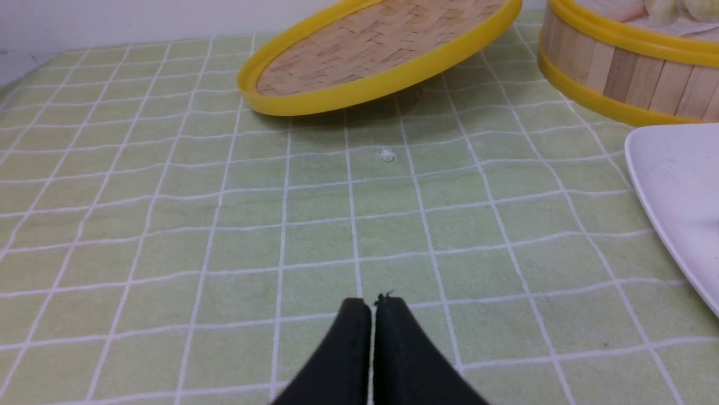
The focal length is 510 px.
the spot at (590, 236) or the spot at (23, 95) nearer to camera
Reply in plain English.
Answer:
The spot at (590, 236) is closer.
the spot at (18, 241) or the spot at (346, 286) nearer to camera
Reply in plain English.
Answer:
The spot at (346, 286) is closer.
the spot at (12, 260) or the spot at (63, 44) nearer to camera
Reply in plain English.
Answer:
The spot at (12, 260) is closer.
Let me check the distance from the spot at (23, 95) to the spot at (18, 241). In cm, please. Reply in plain English.
Answer:
roughly 23.3 centimetres
Taking depth into account, what's the distance between the spot at (346, 286) and the spot at (590, 236)? In cm, please. Reply in plain English.
Answer:
That's roughly 15.4 centimetres.
What's the length of the vector from the spot at (121, 356) to the spot at (63, 44)? In cm, please. Reply in plain English.
Answer:
roughly 46.7 centimetres
camera to the spot at (121, 356) distance pls
In cm, please. Reply in plain English.
Answer:
The spot at (121, 356) sits about 27.6 centimetres away.
